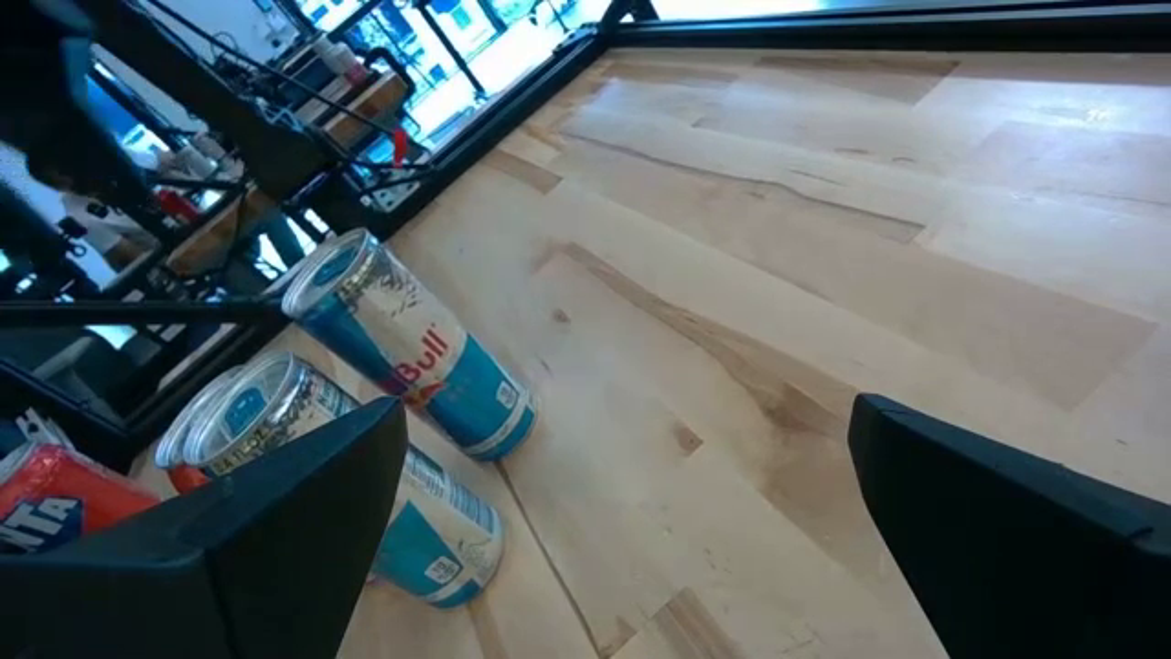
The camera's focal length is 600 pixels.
For the silver-and-blue drink can @ (359,302) to get to the red can @ (66,496), it must be dragged across the image to the left.
Toward the red can @ (66,496), the silver-and-blue drink can @ (359,302) must move in the image in this vertical direction: down.
Camera depth of the silver-and-blue drink can @ (359,302) relative to the red can @ (66,496): closer.
